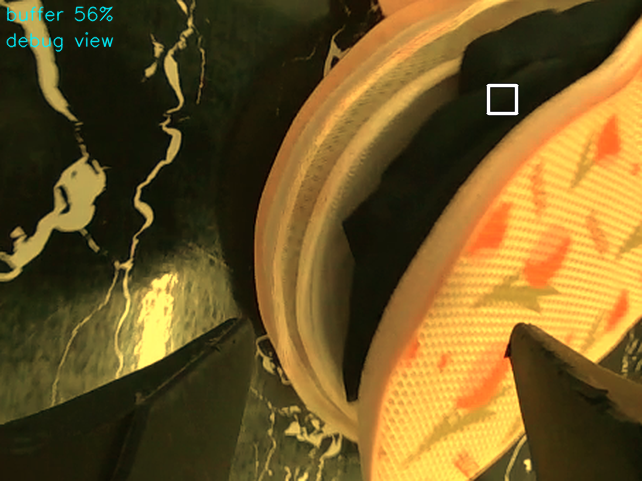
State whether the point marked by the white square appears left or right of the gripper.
right

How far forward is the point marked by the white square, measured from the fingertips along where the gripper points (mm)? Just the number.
68

